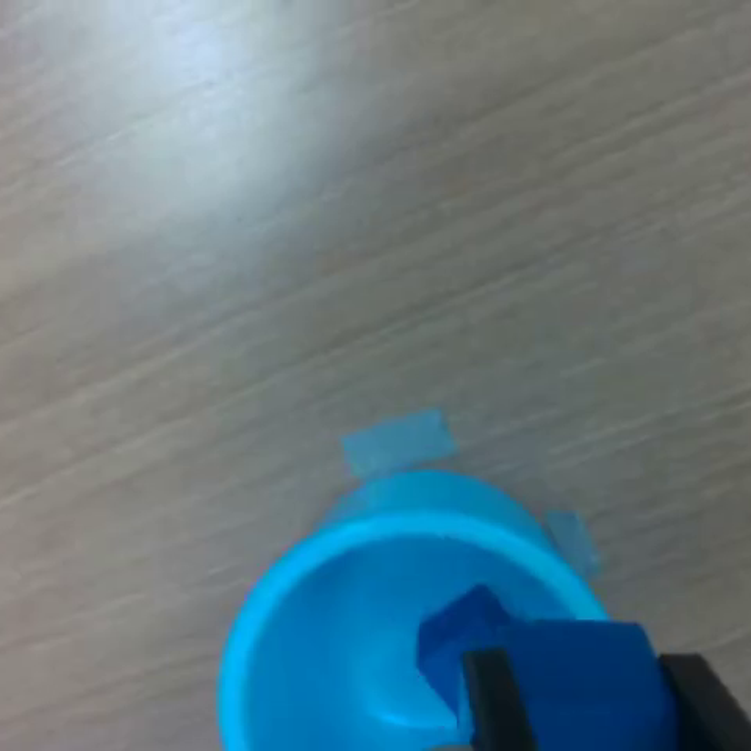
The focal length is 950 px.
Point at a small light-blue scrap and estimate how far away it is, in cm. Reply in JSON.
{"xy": [406, 441], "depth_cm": 29.6}
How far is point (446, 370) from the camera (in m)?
0.292
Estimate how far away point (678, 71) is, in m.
0.274
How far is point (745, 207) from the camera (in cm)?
27.9
